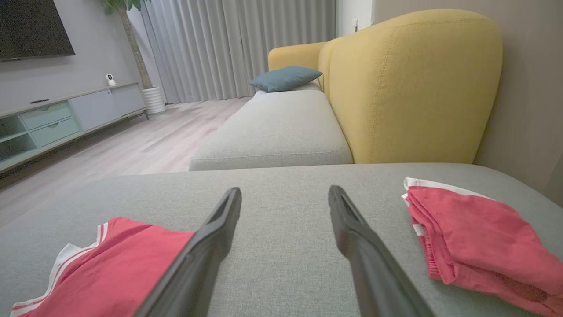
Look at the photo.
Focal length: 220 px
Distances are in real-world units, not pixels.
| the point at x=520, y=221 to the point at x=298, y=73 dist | 1.73 m |
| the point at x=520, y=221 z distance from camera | 0.26 m |
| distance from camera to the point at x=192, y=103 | 3.85 m |
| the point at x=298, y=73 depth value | 1.74 m |
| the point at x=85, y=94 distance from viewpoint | 2.11 m |
